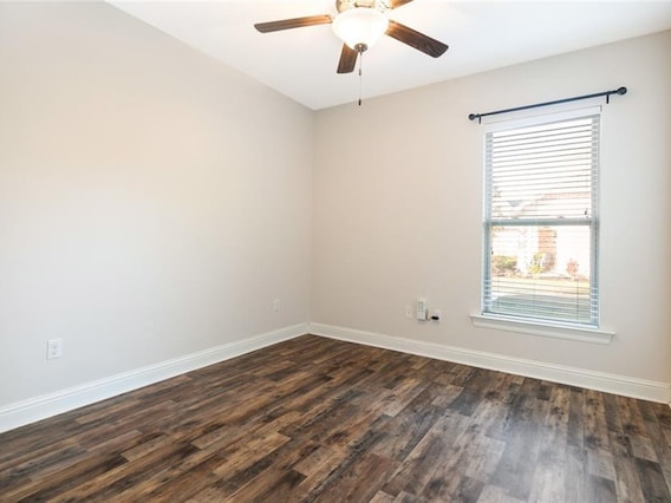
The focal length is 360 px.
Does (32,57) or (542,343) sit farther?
(542,343)

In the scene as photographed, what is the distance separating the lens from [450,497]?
1.56 metres

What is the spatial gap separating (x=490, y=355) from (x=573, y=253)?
3.70 ft

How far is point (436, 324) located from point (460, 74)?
7.81 feet

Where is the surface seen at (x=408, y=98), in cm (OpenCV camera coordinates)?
(75, -157, 365)

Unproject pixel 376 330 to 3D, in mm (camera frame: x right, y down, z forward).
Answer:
(455, 861, 3912)

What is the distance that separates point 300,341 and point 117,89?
2.82 m

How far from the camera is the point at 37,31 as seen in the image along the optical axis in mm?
2243

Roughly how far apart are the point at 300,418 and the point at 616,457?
5.80 feet

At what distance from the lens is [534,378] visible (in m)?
2.94

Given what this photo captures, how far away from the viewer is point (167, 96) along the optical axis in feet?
9.56

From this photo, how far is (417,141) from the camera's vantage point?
11.8 feet

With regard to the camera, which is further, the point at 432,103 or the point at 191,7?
the point at 432,103

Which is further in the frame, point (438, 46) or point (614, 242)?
point (614, 242)

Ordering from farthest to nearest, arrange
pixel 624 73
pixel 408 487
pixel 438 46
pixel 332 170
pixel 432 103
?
1. pixel 332 170
2. pixel 432 103
3. pixel 624 73
4. pixel 438 46
5. pixel 408 487

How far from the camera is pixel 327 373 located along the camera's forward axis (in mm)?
3073

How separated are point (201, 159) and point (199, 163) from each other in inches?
1.6

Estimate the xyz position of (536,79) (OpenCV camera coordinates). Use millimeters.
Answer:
(1712, -1457, 2962)

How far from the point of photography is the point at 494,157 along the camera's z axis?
320 centimetres

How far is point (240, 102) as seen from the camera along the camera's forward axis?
3493 mm

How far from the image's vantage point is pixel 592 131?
275 cm

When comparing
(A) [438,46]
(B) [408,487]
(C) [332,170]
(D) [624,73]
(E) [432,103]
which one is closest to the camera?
(B) [408,487]

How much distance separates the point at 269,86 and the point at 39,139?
214cm
